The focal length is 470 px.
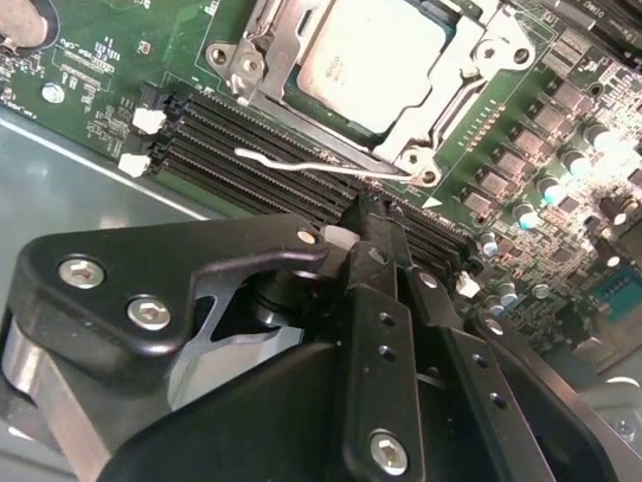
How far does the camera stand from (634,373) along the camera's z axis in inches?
7.65

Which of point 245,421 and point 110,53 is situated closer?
point 245,421

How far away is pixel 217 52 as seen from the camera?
0.576 feet

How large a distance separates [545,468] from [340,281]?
5.7cm

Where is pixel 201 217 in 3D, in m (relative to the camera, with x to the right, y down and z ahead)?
(-0.052, -0.010, 0.207)

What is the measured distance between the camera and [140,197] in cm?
20.0

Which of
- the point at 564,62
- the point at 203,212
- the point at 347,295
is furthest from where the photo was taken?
the point at 203,212

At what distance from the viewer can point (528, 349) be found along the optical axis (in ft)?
0.365

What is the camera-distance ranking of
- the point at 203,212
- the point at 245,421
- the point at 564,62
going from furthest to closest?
the point at 203,212 > the point at 564,62 > the point at 245,421

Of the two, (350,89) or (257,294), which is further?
(350,89)

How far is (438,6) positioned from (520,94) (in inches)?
1.78

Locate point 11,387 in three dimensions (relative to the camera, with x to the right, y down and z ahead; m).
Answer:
(-0.050, 0.024, 0.077)

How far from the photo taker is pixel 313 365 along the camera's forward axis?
0.081 m

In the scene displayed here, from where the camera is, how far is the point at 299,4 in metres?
0.156

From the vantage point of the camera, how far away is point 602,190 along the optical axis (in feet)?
0.623

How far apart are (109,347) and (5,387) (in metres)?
0.026

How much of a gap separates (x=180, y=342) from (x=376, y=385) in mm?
30

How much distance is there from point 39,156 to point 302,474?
7.39 inches

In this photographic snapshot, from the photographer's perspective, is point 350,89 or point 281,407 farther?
point 350,89

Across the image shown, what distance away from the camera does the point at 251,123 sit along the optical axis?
0.187 meters

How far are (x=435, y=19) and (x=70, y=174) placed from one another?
0.156 m

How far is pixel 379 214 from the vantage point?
0.147 meters

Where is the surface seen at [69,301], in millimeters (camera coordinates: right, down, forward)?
(-35, 8, 66)
